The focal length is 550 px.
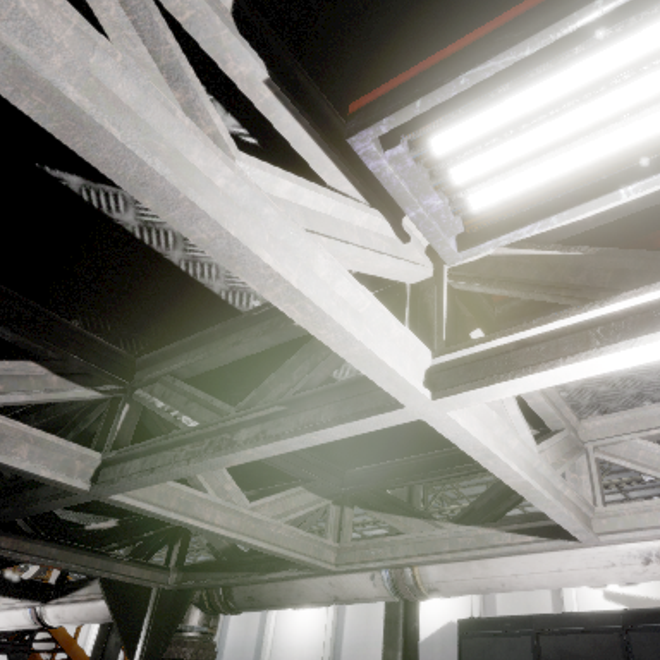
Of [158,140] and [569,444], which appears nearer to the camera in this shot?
[158,140]

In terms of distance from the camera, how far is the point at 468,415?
2146 mm

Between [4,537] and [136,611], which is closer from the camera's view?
[4,537]

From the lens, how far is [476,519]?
12.0 feet

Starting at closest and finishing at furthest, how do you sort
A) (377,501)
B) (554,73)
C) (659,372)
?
(554,73) < (659,372) < (377,501)

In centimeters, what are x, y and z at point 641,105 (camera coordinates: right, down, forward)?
(84, -60, 139)

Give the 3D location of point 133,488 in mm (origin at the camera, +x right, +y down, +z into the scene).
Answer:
(-956, 800, 2888)

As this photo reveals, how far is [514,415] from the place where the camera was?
8.30 ft

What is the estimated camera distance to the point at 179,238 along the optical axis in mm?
2540

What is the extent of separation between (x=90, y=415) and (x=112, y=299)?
920mm

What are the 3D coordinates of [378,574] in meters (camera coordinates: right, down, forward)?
(0.38, 1.86, 4.08)

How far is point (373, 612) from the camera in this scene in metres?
25.5

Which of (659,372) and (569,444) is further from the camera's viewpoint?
(569,444)

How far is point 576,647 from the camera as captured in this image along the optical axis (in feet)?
36.6

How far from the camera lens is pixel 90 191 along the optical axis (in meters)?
2.39

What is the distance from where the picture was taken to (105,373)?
3.25m

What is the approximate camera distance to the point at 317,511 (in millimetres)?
4615

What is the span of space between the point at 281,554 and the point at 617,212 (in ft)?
10.2

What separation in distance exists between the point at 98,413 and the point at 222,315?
3.44ft

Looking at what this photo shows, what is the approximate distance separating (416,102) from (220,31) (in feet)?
1.84

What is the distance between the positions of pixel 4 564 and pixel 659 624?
37.9 ft

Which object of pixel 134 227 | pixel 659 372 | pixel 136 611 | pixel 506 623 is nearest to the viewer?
pixel 134 227

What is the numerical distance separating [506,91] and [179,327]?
2.19 meters
